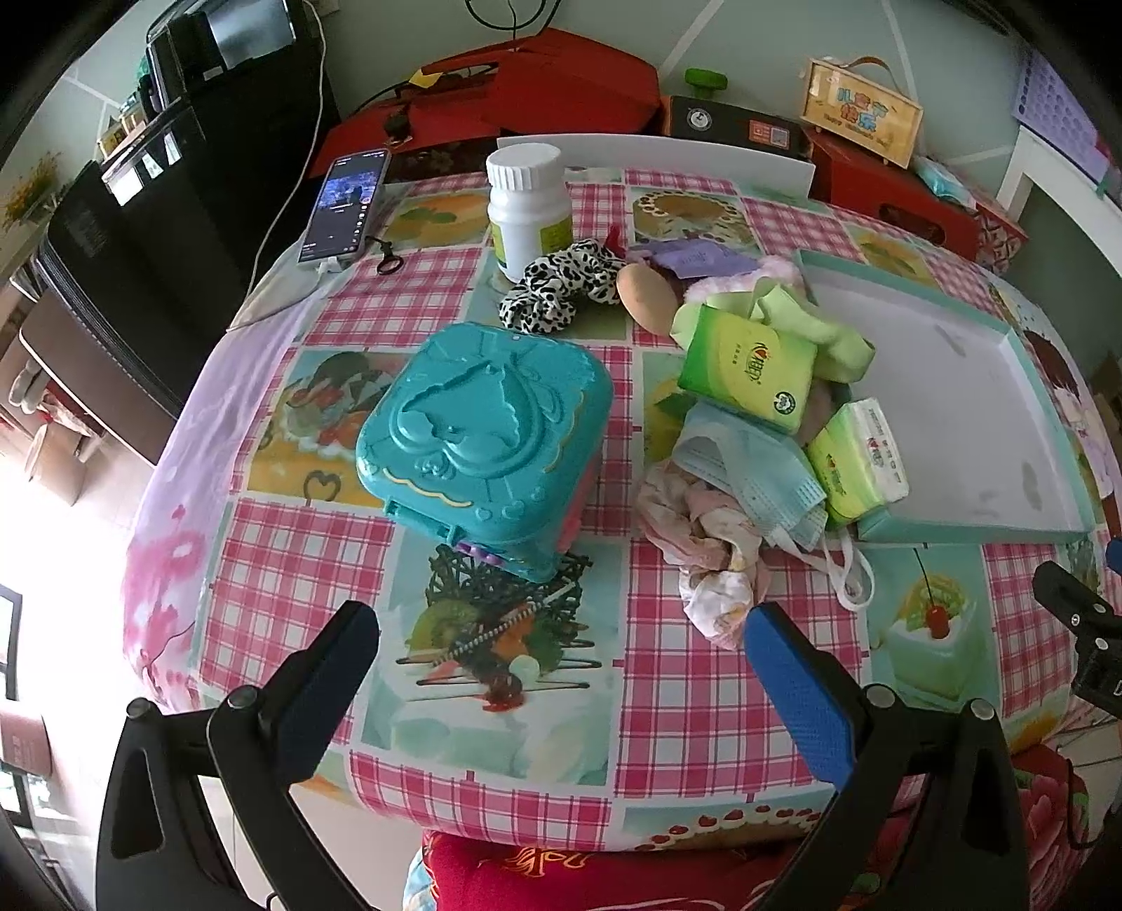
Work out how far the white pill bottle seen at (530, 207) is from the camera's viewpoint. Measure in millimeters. 236 mm
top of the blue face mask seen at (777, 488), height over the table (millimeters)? 35 mm
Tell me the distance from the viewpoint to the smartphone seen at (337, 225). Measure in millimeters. 338 mm
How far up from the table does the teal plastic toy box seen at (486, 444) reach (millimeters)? 83 mm
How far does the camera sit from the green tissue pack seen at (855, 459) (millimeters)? 150 mm
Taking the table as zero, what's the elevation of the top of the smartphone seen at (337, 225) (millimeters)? 58 mm
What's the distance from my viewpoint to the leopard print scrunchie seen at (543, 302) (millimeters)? 249 mm
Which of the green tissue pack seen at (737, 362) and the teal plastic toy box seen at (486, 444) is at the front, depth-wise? the teal plastic toy box
